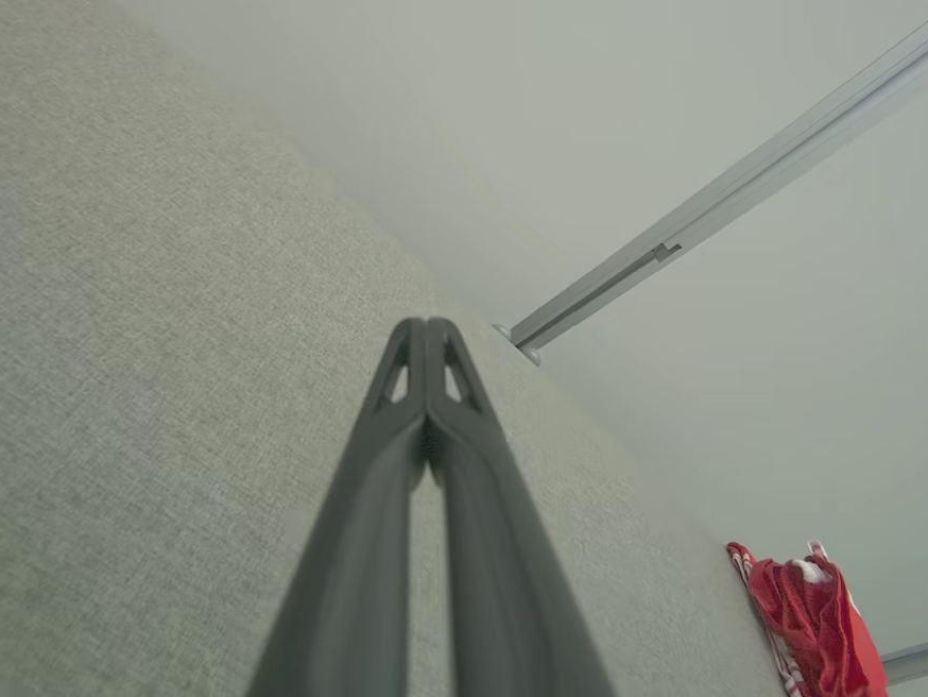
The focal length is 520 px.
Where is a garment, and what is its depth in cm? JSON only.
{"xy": [811, 617], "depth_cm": 45.6}
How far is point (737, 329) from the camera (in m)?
0.763
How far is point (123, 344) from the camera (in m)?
0.204
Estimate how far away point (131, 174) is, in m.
0.264
